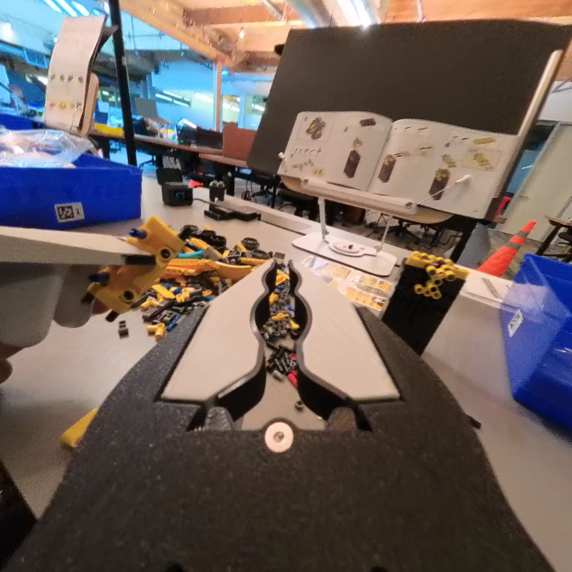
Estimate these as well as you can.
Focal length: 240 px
**Which object, the spot at <287, 12> or the spot at <373, 115>, has more distance to the camera?
A: the spot at <373, 115> B: the spot at <287, 12>**
B: the spot at <287, 12>

**Which object, the spot at <328, 76> or the spot at <87, 105>, has more distance to the camera?
A: the spot at <87, 105> B: the spot at <328, 76>**
A: the spot at <87, 105>

**Which object, the open instruction book at <386, 154> or the spot at <68, 100>, has more distance to the camera?
A: the spot at <68, 100> B: the open instruction book at <386, 154>**
A: the spot at <68, 100>

**Which object, the spot at <180, 238> or the spot at <245, 257>, has more distance to the camera?
A: the spot at <180, 238> B: the spot at <245, 257>**
B: the spot at <245, 257>

**Please estimate how far the spot at <245, 257> lies from the open instruction book at <386, 154>.
A: 302 mm B: 492 mm**
A: 302 mm

